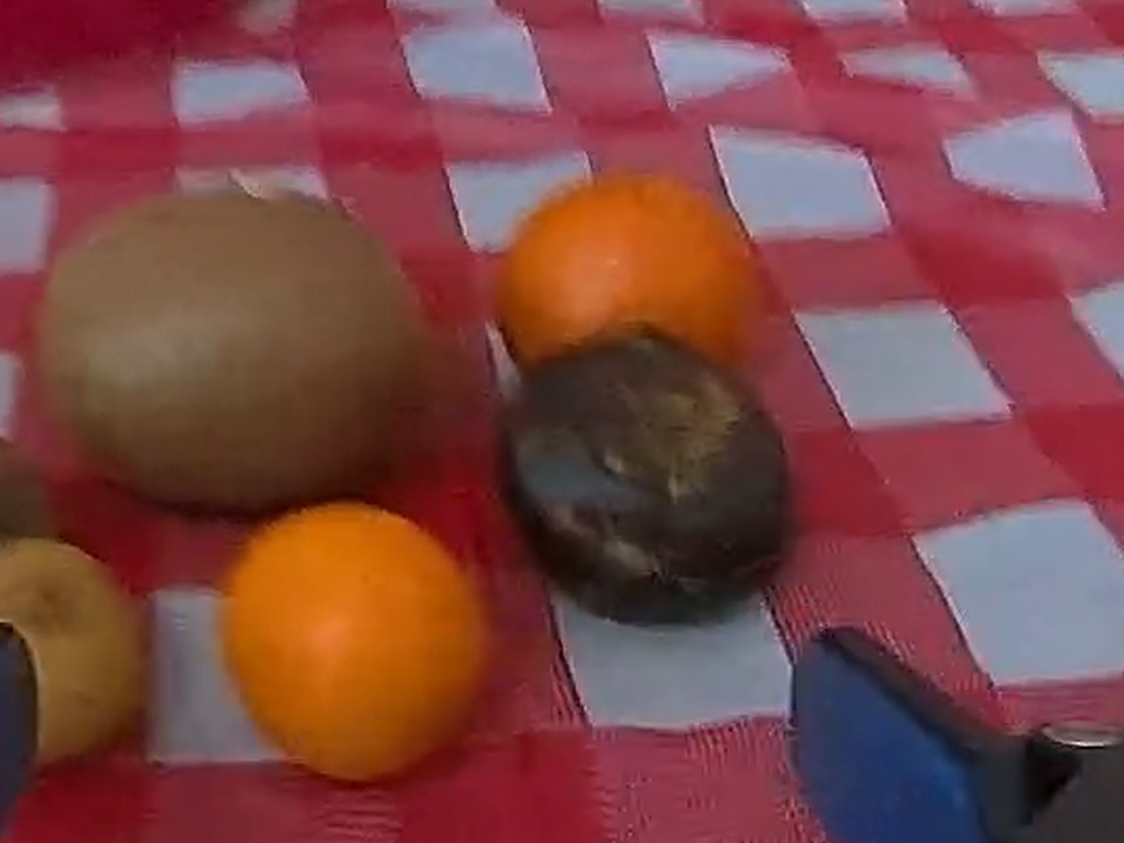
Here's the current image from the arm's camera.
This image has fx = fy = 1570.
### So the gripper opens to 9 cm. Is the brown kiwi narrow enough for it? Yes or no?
yes

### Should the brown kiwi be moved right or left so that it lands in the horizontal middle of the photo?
right

